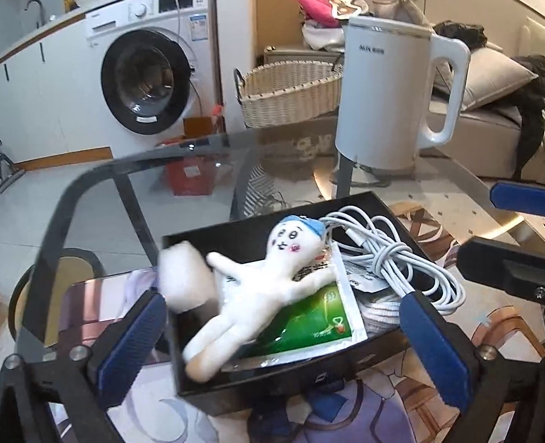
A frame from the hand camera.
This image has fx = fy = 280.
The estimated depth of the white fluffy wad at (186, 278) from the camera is 15.2 cm.
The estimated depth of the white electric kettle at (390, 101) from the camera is 33.3 cm.
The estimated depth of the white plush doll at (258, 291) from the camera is 14.6 cm.
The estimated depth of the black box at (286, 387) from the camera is 14.3 cm.
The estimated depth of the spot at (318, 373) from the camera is 14.3 cm.
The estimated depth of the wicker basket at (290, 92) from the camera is 84.6 cm.
